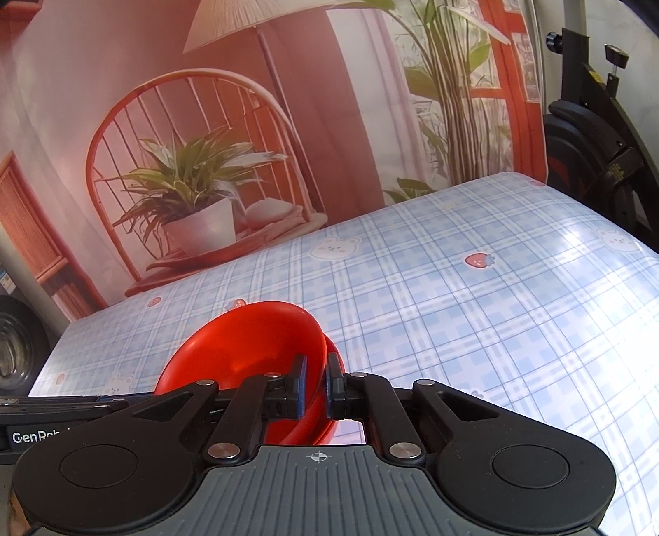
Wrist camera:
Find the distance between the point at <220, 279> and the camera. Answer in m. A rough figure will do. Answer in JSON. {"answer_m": 0.42}
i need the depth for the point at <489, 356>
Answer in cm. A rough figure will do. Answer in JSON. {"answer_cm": 20}
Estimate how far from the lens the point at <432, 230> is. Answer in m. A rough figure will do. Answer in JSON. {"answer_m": 0.34}
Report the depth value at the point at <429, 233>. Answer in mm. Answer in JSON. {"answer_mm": 335}
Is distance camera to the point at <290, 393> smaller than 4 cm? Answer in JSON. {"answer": false}
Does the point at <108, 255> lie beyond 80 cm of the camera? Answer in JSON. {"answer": false}
